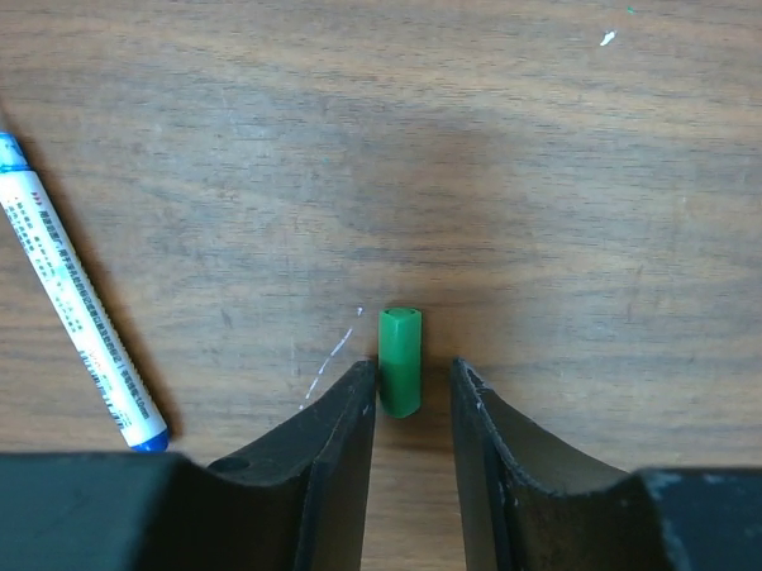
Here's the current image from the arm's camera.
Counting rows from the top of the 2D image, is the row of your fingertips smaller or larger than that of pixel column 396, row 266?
Larger
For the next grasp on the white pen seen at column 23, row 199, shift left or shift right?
Left
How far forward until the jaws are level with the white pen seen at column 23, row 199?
Roughly 3.1 cm
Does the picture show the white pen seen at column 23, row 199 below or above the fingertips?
Above
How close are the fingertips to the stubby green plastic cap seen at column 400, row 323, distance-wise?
Roughly 1.8 cm
